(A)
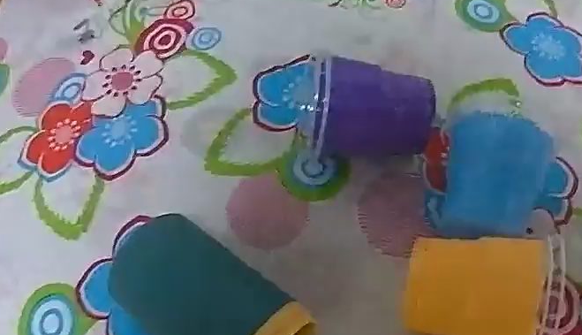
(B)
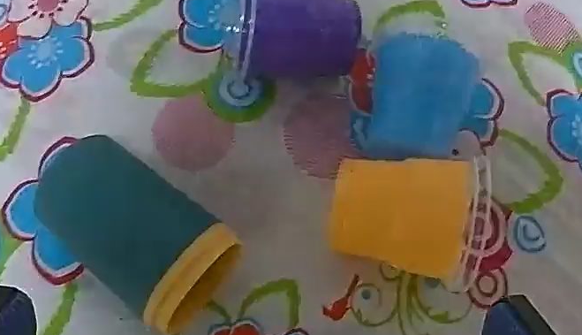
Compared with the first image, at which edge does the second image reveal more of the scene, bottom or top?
bottom
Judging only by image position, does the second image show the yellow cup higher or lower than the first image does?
higher
